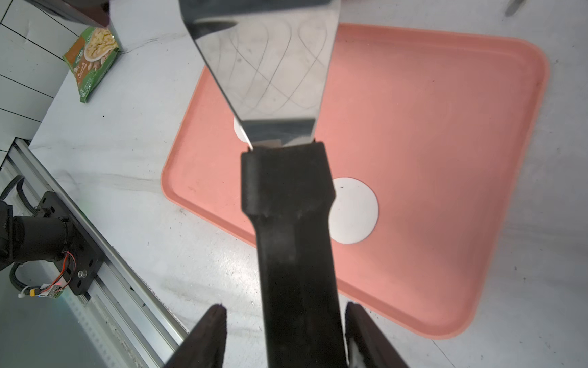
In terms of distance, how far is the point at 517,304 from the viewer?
7.58 inches

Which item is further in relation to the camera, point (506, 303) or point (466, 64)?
point (466, 64)

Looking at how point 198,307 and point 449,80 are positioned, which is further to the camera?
point 198,307

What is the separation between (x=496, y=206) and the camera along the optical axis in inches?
8.31

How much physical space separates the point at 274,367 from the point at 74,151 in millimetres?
557

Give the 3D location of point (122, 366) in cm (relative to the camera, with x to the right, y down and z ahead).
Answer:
(-23.7, 23.5, 30.1)

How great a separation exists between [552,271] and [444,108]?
6.28 inches

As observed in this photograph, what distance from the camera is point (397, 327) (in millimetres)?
214

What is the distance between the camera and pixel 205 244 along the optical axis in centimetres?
30.0

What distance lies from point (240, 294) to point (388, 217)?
0.623 feet

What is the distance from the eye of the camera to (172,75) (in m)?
0.383

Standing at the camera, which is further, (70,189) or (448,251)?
(70,189)

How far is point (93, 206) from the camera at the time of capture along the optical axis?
38.0cm

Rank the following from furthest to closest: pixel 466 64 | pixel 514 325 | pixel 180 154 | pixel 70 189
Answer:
1. pixel 70 189
2. pixel 180 154
3. pixel 466 64
4. pixel 514 325

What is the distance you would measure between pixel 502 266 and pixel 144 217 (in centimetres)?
43.4

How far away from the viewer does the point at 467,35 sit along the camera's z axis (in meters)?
0.248

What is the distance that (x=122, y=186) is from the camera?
0.369 m

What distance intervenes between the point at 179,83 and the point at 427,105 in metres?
0.363

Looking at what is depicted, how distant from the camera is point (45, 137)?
0.471m

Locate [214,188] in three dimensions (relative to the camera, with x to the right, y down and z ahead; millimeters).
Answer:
(-109, 6, 308)

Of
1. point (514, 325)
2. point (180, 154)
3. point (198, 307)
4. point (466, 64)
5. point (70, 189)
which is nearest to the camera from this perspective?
point (514, 325)

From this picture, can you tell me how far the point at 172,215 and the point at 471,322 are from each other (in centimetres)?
36.2

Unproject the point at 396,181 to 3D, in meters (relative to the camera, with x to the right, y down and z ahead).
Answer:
(0.107, -0.002, 0.240)
